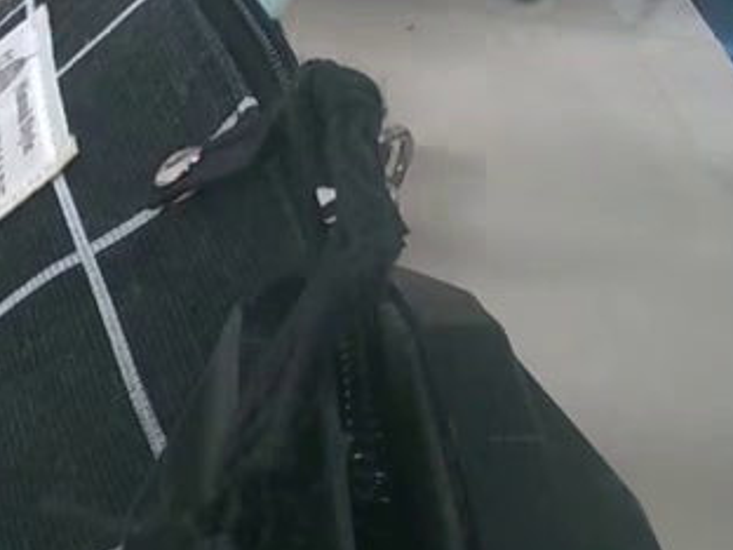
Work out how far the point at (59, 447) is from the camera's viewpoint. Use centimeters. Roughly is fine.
12 centimeters
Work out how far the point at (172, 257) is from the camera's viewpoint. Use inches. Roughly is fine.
5 inches
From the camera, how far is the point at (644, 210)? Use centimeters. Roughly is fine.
26 centimeters
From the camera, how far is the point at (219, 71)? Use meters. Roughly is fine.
0.14 meters
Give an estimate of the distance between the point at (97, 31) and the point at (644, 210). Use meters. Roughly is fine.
0.16 meters
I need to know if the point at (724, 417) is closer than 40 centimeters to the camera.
yes
